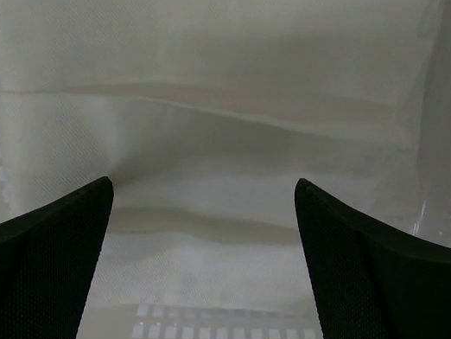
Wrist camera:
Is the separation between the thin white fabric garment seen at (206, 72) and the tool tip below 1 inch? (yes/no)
No

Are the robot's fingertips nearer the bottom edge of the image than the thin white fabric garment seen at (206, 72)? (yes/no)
Yes

